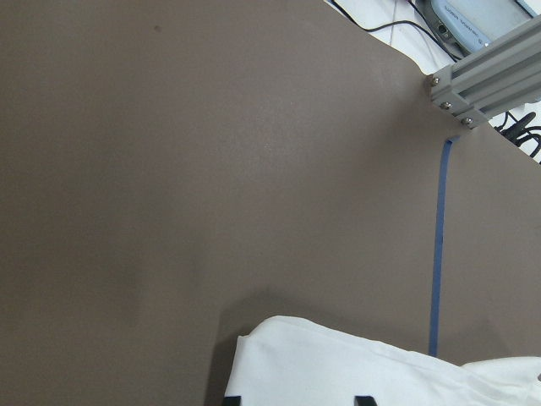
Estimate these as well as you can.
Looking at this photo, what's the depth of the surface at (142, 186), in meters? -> 0.223 meters
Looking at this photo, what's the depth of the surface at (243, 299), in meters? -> 0.240 meters
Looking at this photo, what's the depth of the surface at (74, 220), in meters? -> 0.201 meters
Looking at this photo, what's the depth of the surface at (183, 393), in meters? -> 0.209 meters
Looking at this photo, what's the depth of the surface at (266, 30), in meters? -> 0.299 meters
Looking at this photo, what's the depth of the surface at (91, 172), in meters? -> 0.211 meters
